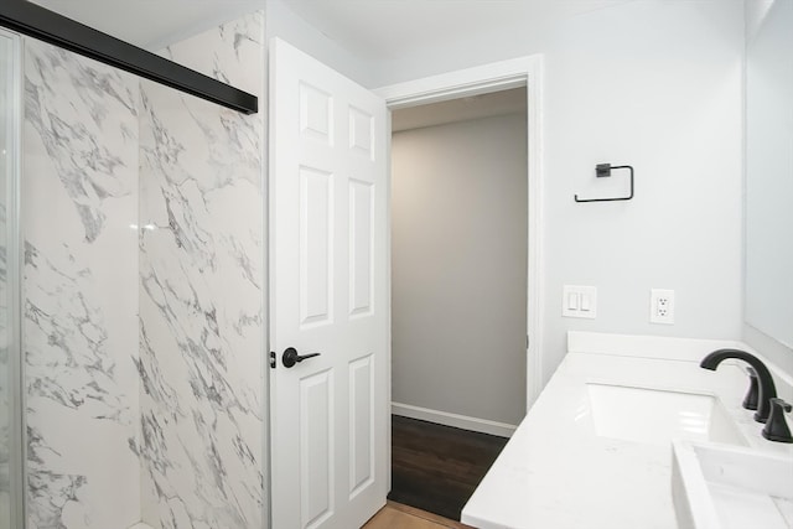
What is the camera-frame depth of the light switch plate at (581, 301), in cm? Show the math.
Edges: (562, 301), (596, 301)
Real size parallel to the image plane ≈ 14.4 cm
Size in pixels = 596 - 562 = 34 px
Focal length ≈ 430 px
Depth = focal length * real size / size in pixels = 430 * 14.4 / 34 = 182.1 cm
